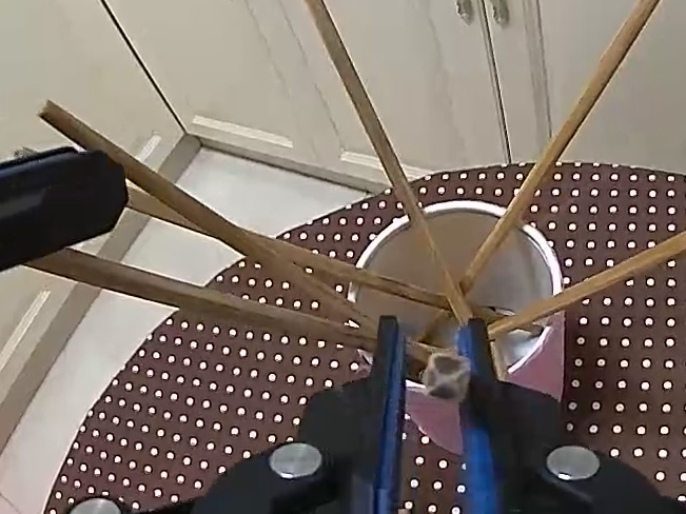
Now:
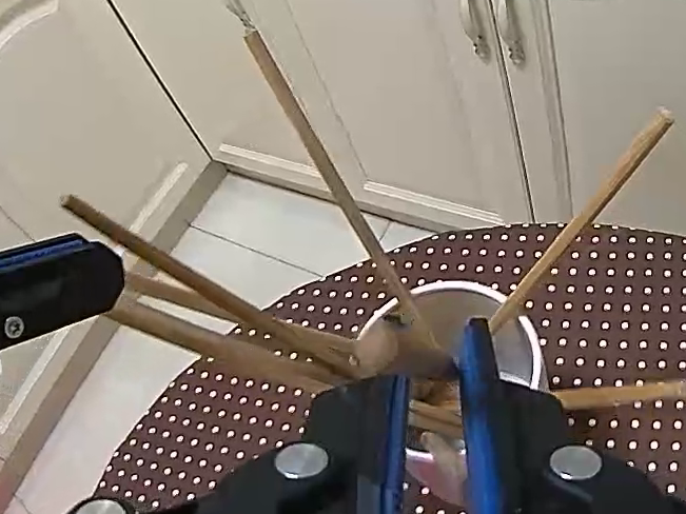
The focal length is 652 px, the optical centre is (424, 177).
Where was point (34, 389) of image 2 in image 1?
[9, 362]
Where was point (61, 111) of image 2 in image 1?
[34, 80]
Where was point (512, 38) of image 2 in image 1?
out of view
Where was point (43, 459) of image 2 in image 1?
[18, 437]
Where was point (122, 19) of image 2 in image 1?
out of view
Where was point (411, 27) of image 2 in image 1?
out of view
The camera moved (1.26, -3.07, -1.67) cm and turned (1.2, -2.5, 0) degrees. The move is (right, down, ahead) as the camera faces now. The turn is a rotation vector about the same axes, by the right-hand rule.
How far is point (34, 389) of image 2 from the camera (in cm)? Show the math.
Same point in image 1: (9, 362)
Lens distortion: too large to triangulate
Depth by eye ≈ 112.5 cm
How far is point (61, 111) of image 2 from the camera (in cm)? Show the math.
Same point in image 1: (34, 80)
Lens distortion: too large to triangulate
Depth by eye ≈ 107.9 cm
